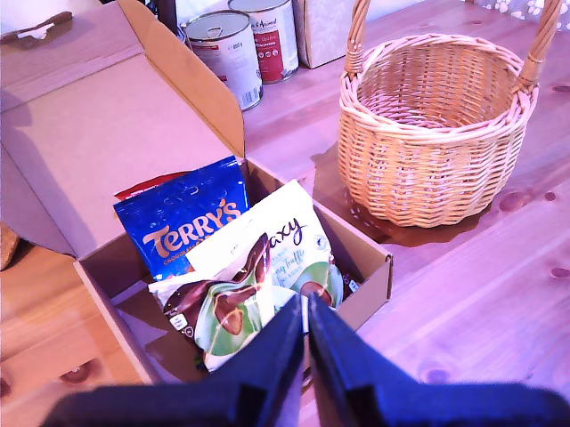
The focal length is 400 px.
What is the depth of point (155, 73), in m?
0.480
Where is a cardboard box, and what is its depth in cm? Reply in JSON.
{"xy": [111, 107], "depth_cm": 45.0}
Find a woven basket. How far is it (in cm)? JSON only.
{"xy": [438, 106], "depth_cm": 51.5}
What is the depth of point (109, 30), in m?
0.472
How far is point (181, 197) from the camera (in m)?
0.338
